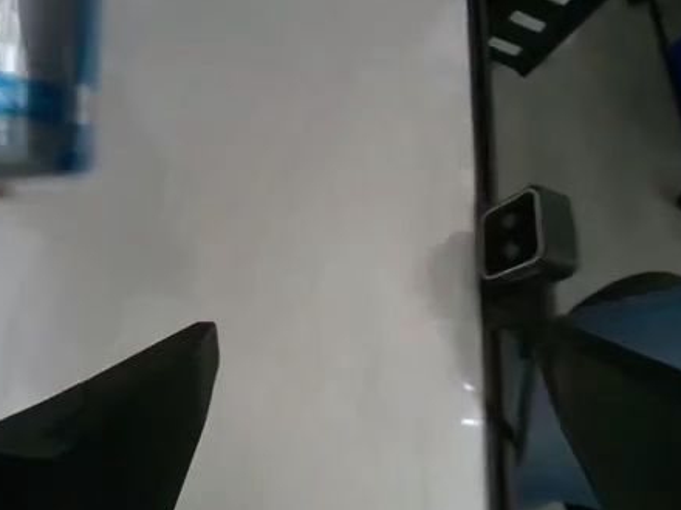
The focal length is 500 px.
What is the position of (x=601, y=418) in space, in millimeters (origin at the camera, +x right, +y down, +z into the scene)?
(45, 28, 86)

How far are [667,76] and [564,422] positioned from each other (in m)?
3.108

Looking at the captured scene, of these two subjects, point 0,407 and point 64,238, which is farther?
point 64,238

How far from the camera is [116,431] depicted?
2.58 inches

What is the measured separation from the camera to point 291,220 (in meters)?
0.268

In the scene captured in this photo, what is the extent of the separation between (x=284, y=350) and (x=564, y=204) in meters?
0.168

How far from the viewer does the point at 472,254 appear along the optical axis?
30.8 cm

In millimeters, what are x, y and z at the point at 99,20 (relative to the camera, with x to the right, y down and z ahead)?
(-131, -127, 267)

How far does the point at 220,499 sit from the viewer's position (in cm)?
20.7

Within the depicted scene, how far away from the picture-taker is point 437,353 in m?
0.274

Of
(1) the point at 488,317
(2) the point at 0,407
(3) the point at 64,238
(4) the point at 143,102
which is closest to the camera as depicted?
(2) the point at 0,407

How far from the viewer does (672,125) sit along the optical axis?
238.8cm

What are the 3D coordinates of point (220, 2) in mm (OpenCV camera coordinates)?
(-74, -156, 305)

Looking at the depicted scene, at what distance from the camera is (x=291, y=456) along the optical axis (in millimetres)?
224

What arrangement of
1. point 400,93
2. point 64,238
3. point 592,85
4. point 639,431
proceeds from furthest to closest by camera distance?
point 592,85
point 400,93
point 64,238
point 639,431

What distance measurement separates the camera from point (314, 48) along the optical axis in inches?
12.67

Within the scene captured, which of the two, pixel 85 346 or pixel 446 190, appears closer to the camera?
pixel 85 346

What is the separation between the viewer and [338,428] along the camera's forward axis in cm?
23.7

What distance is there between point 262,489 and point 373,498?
2.10 inches

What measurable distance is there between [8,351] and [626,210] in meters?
2.195

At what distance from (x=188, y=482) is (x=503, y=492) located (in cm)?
16.0

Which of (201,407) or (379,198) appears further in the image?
(379,198)

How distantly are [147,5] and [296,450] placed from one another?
0.256 m
